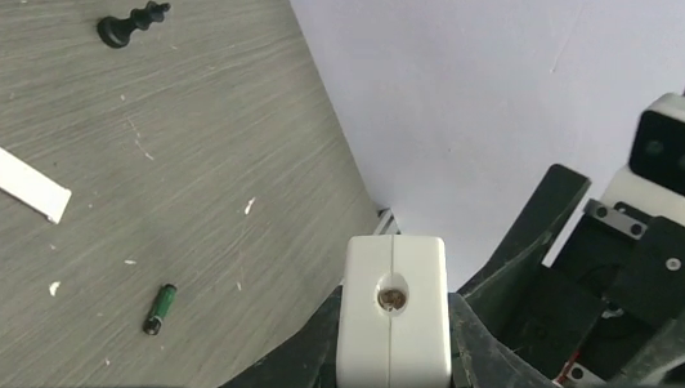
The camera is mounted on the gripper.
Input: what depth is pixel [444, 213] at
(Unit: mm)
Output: From the viewpoint of this photo, pixel [444, 213] is 871 mm away.
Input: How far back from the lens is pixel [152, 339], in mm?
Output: Seen from the camera, pixel [152, 339] lies at a depth of 439 mm.
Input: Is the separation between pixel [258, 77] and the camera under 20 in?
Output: no
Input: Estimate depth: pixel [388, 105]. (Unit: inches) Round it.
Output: Measured from the camera, pixel [388, 105] is 33 in away.
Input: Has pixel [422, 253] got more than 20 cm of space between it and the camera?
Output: no
